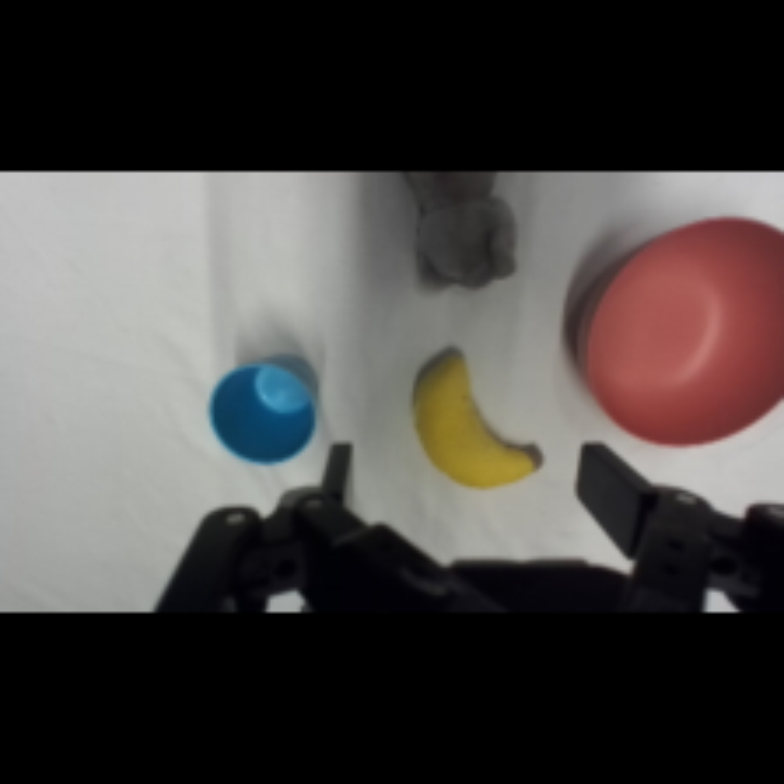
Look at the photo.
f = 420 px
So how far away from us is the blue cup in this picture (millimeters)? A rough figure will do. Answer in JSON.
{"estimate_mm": 380}
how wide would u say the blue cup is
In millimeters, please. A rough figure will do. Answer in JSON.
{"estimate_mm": 85}
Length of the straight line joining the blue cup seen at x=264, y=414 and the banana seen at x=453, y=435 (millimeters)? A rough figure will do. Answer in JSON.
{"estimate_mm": 169}
